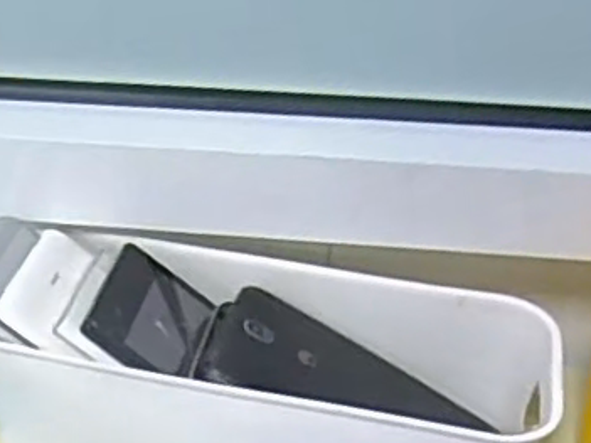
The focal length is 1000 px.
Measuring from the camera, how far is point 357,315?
478mm

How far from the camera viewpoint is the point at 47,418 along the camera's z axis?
0.439 metres

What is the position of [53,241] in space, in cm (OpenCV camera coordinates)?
(-11.4, 1.0, 46.3)

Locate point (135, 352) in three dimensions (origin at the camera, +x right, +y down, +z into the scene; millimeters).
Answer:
(-69, 56, 422)

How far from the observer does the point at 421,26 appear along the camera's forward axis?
1.210 m

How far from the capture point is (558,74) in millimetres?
1196

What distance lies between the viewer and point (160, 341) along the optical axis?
439mm

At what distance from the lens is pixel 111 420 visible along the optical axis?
437 mm

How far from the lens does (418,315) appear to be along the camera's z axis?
473mm

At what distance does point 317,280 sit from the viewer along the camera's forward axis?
47.6 cm

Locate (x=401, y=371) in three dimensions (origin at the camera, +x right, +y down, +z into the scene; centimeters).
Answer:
(4.9, 7.1, 47.8)

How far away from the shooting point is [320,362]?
446mm
